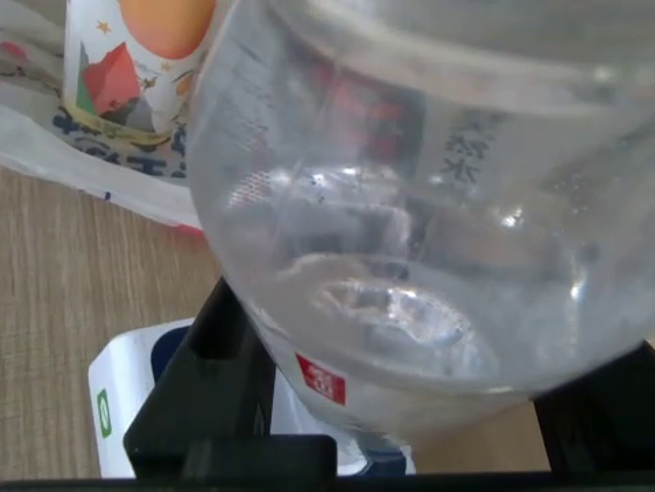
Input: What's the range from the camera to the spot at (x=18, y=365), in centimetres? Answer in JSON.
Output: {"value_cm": 19.6}
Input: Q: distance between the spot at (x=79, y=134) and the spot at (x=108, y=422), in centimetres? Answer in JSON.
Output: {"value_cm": 16.4}
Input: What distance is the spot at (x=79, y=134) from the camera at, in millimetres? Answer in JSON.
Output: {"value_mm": 258}
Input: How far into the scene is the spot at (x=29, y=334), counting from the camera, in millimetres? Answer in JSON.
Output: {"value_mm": 204}
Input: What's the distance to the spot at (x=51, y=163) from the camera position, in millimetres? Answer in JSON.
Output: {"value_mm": 179}
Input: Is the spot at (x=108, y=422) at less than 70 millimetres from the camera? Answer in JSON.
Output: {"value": false}
